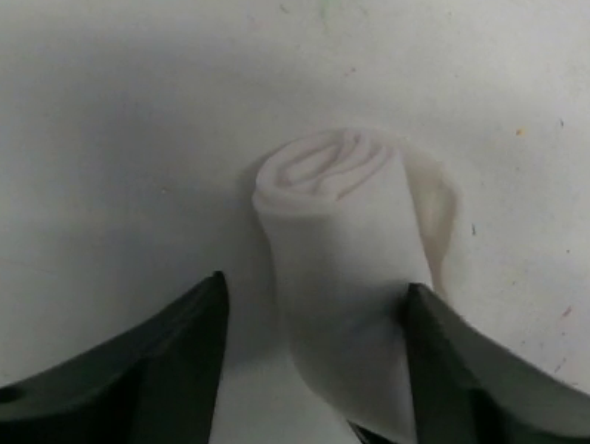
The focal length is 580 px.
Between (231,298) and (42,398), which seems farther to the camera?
(231,298)

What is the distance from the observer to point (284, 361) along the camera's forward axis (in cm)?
18.3

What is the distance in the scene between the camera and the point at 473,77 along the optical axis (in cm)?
18.5

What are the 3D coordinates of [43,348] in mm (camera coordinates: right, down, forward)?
(-62, 31, 147)

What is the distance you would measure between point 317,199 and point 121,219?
4.9cm

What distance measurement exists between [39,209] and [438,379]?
9.8 centimetres

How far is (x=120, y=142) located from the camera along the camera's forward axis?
142 mm

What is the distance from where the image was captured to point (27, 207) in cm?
13.6

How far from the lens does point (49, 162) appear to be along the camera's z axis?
0.445 ft

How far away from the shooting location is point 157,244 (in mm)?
153

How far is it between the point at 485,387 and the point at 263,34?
0.347 feet

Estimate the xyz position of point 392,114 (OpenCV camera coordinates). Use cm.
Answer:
(3.0, -3.3, 17.5)

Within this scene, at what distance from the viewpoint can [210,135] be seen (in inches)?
5.94

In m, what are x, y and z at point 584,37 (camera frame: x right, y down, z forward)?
(0.106, -0.068, 0.204)

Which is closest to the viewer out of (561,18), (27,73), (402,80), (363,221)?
(27,73)

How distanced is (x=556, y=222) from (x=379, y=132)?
0.098m

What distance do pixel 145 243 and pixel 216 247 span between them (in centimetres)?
1.9

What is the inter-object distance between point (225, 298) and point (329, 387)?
44 millimetres

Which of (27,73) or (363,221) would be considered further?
(363,221)

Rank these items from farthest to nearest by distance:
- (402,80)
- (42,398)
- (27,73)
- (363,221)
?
(402,80) > (363,221) > (27,73) > (42,398)

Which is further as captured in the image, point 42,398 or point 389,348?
point 389,348

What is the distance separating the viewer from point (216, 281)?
0.142 meters

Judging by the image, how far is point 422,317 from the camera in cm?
11.5
